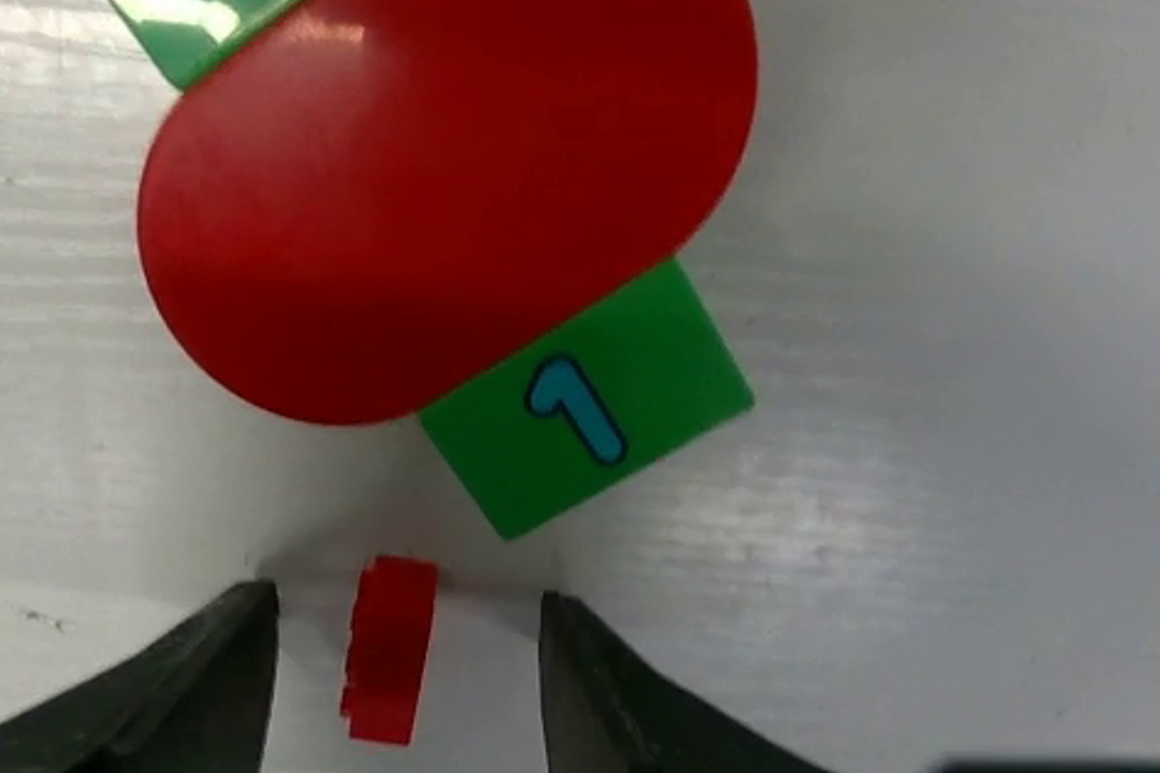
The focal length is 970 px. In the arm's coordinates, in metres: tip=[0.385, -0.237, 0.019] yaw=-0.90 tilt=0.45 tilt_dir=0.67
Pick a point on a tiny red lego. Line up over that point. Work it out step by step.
Tiny red lego: at (392, 644)
Going straight down, the gripper lands at: (401, 612)
Gap right in the picture ≈ -0.001 m
Gap up in the picture ≈ 0.000 m
Picture right, in the arm's axes = (cos(yaw), sin(yaw)) = (cos(-0.90), sin(-0.90)) = (0.622, -0.783)
Picture up, in the arm's axes = (-sin(yaw), cos(yaw)) = (0.783, 0.622)
Move = gap right × picture right + gap up × picture up = -0.001 × (0.622, -0.783) + 0.000 × (0.783, 0.622) = (-0.001, 0.001) m
New position = tip + move = (0.385, -0.237) + (-0.001, 0.001) = (0.384, -0.236) m
Distance to move = √((-0.001)² + 0.001²) = 0.001 m
Lined up already (within 0.02 m)? 0.001 < 0.02, so yes
